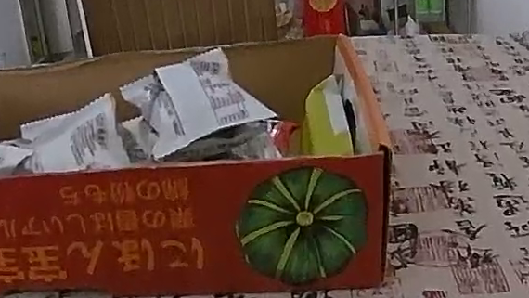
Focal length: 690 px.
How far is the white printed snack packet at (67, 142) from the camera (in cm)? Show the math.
Physical size ≈ 4.7 cm
Edges: (34, 151), (119, 130)
Size in the image = √((119 - 34)² + (151 - 130)²) = 88 px
Depth = focal length · physical size / size in the image = 690 · 4.7 / 88 = 36.9 cm
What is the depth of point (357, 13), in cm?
211.6
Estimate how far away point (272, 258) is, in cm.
31.2
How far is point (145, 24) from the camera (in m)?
1.286
